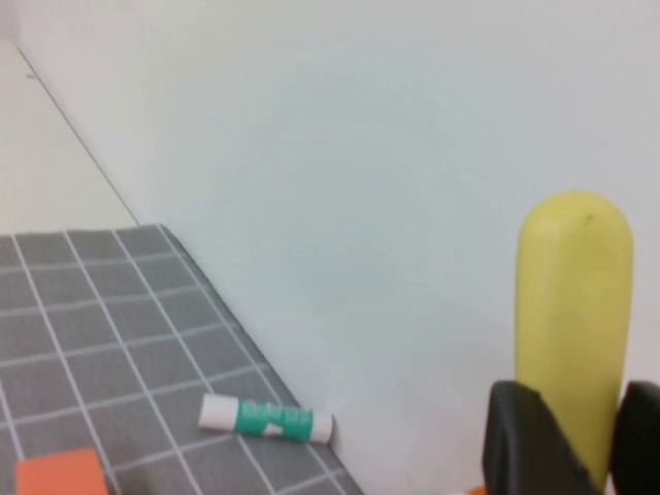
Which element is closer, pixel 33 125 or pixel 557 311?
pixel 557 311

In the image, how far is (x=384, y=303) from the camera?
393mm

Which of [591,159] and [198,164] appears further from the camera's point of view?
[198,164]

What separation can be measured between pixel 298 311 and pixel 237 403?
0.269 ft

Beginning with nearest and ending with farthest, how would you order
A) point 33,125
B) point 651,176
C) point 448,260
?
1. point 651,176
2. point 448,260
3. point 33,125

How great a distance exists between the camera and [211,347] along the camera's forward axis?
1.585 ft

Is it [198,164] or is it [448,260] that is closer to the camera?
[448,260]

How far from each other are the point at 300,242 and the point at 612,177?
0.23 m

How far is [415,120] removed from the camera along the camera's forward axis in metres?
0.34

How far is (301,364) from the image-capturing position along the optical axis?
468mm

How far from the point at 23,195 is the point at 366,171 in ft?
1.24

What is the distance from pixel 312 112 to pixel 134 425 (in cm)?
23.0

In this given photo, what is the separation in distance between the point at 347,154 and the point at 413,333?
0.12 meters

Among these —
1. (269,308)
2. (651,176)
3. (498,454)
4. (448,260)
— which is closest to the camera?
(498,454)

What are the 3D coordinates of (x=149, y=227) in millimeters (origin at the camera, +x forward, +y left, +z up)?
(608, 173, 33)

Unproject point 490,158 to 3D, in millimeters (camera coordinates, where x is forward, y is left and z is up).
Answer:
(306, -79, 50)

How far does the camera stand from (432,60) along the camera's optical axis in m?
0.32

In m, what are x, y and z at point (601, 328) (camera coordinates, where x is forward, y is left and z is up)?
(0.110, -0.048, -0.012)

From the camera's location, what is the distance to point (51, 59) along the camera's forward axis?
2.632 ft

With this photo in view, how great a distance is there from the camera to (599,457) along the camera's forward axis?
0.12 m

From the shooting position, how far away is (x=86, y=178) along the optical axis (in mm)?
656

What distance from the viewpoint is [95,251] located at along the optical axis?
549mm

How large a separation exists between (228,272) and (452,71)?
0.932 ft
